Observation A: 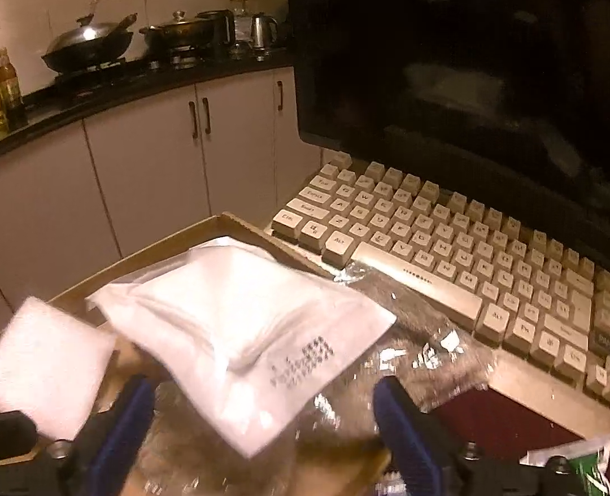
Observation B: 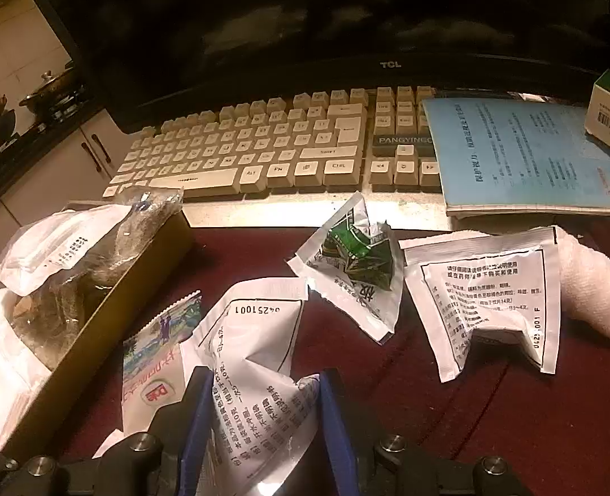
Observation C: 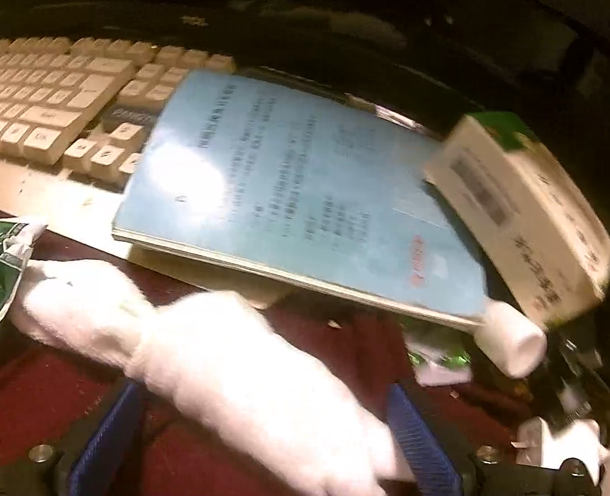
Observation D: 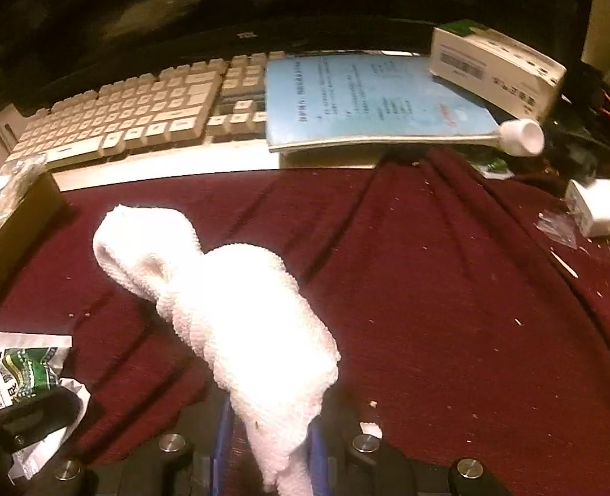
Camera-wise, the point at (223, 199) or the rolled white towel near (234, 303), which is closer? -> rolled white towel near (234, 303)
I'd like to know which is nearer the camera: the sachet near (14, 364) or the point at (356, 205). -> sachet near (14, 364)
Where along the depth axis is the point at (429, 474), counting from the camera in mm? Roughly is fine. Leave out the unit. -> 68
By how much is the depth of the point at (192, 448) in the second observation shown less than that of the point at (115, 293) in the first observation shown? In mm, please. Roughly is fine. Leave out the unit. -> 77
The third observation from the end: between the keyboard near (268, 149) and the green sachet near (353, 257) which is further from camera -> keyboard
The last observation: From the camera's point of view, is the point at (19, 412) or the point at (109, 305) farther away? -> point at (109, 305)
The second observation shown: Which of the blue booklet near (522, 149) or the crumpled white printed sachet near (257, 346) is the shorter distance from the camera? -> crumpled white printed sachet
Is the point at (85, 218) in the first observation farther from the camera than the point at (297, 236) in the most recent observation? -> Yes
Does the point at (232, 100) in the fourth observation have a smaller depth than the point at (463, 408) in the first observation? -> No
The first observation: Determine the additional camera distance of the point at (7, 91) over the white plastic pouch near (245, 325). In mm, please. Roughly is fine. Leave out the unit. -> 542
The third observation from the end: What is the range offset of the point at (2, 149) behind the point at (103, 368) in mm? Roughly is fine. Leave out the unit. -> 739
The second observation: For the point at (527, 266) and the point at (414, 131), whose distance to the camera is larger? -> point at (414, 131)
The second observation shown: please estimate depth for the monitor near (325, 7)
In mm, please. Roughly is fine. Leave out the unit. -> 254
